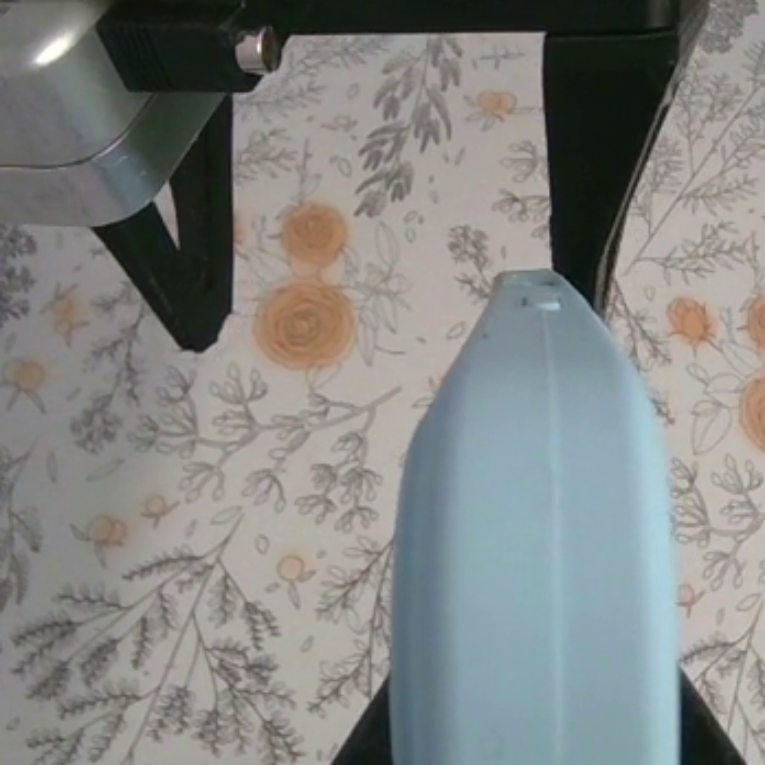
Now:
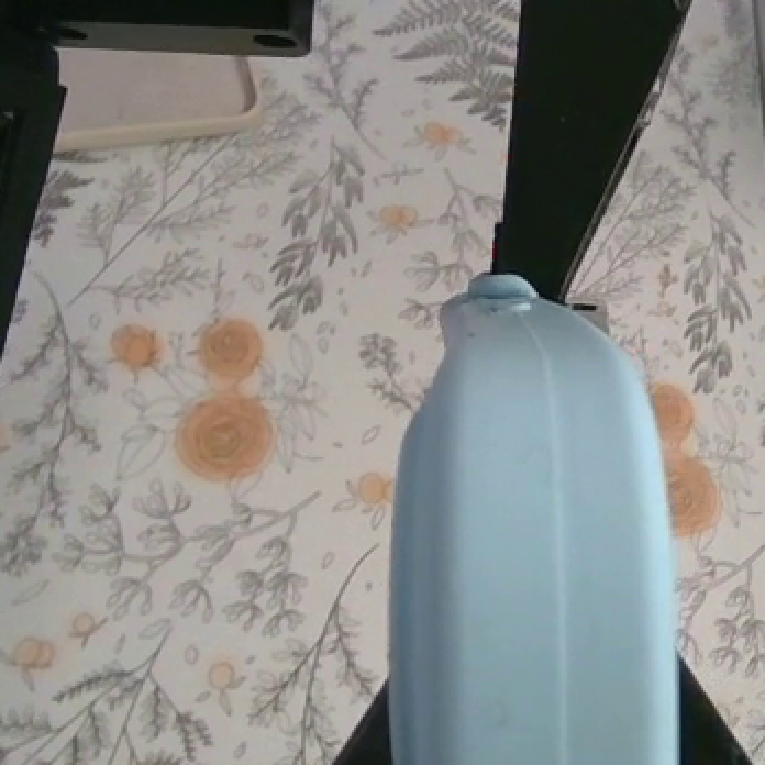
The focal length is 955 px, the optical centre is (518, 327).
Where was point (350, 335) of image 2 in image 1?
[439, 225]
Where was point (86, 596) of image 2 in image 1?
[159, 478]
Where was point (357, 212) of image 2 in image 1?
[453, 95]
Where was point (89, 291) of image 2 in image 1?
hidden
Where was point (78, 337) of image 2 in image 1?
hidden
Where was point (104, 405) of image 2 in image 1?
hidden
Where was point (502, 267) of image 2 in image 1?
moved
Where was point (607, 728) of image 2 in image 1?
on the gripper
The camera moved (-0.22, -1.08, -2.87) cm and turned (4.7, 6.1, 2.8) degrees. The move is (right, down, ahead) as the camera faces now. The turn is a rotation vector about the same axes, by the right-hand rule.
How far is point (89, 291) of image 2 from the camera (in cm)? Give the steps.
Same point in image 1: hidden, so can't triangulate
Depth by eye ≈ 41.4 cm
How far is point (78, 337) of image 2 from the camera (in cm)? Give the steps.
Same point in image 1: hidden, so can't triangulate
Depth by eye ≈ 40.3 cm
